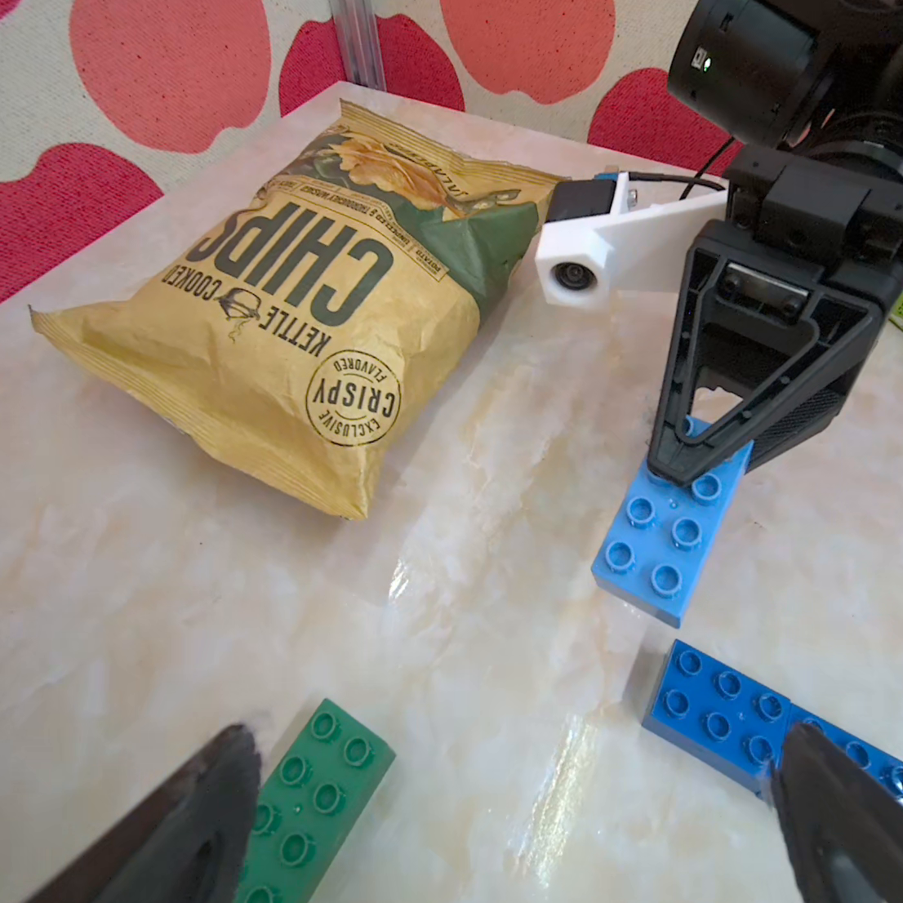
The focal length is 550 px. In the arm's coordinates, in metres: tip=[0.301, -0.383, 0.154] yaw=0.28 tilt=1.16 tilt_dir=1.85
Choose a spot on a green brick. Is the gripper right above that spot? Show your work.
Green brick: at (309, 808)
Going straight down, the gripper lands at: (524, 841)
Error right in the picture ≈ -0.076 m
Error up in the picture ≈ 0.007 m
Picture right, in the arm's axes = (cos(yaw), sin(yaw)) = (cos(0.28), sin(0.28)) = (0.961, 0.276)
Picture up, in the arm's axes = (-sin(yaw), cos(yaw)) = (-0.276, 0.961)
Move = error right × picture right + error up × picture up = -0.076 × (0.961, 0.276) + 0.007 × (-0.276, 0.961) = (-0.075, -0.014) m
Target = tip + move = (0.301, -0.383) + (-0.075, -0.014) = (0.226, -0.397) m
Length of the move = √((-0.075)² + (-0.014)²) = 0.076 m
Lined up (within 0.02 m)? 0.076 ≥ 0.02, so no
